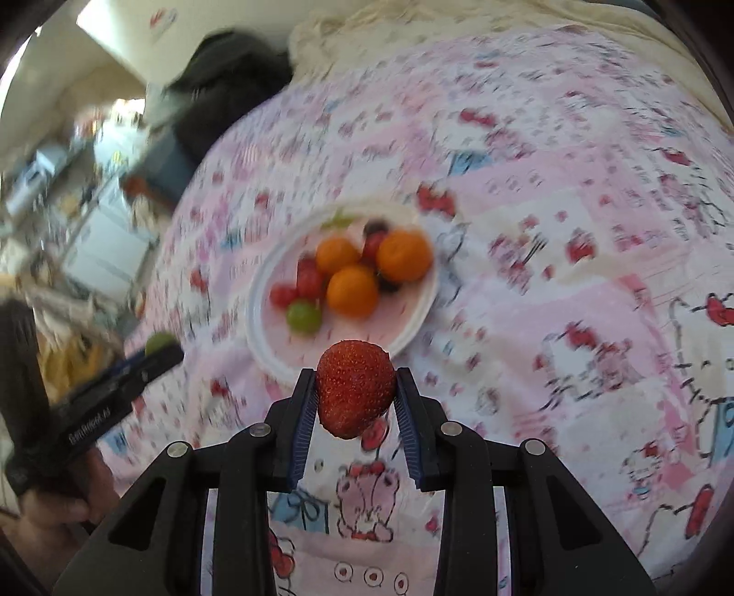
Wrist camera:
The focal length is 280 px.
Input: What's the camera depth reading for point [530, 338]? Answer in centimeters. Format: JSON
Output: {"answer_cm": 16}
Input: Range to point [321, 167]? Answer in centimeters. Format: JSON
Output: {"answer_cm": 37}
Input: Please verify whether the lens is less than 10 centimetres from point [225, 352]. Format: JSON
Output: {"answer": false}
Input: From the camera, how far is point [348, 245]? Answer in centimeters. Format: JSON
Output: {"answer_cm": 25}
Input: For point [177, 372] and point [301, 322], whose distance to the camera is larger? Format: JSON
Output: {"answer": "point [177, 372]"}
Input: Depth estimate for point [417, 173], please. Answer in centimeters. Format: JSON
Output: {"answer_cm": 26}
